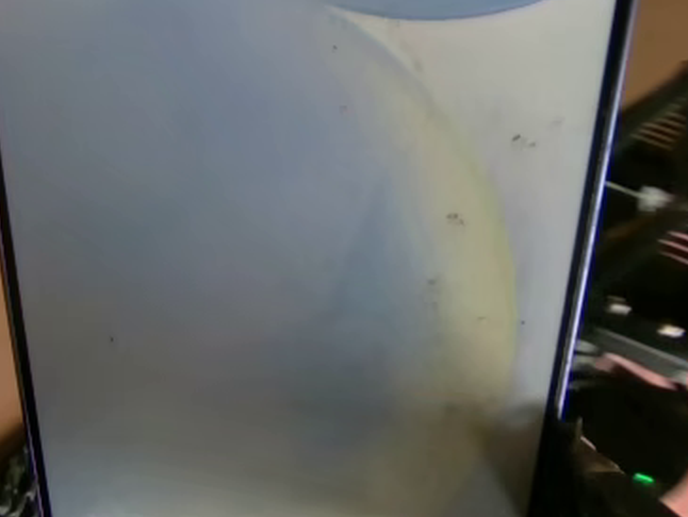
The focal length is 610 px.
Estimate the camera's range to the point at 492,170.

The point at 492,170 sits 8.1 centimetres from the camera.

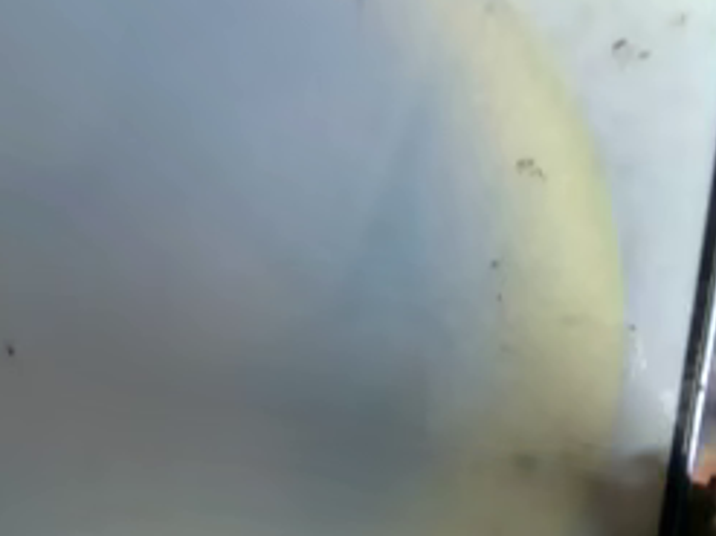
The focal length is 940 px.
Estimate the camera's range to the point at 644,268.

The point at 644,268 sits 8.6 centimetres from the camera.

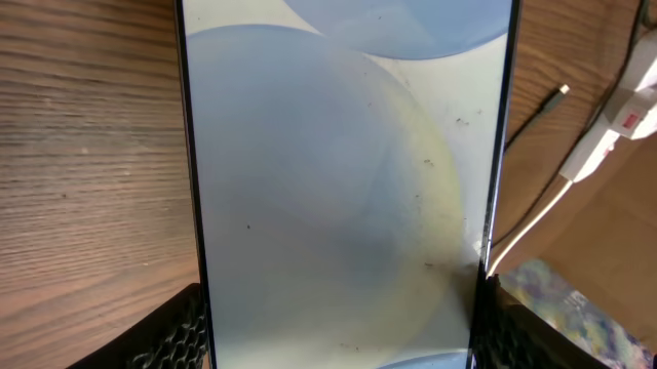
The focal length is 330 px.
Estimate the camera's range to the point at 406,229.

The point at 406,229 sits 8.5 centimetres from the camera.

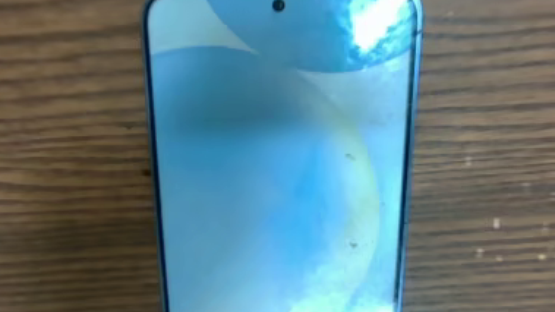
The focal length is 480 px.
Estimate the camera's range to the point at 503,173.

The point at 503,173 sits 14.6 centimetres from the camera.

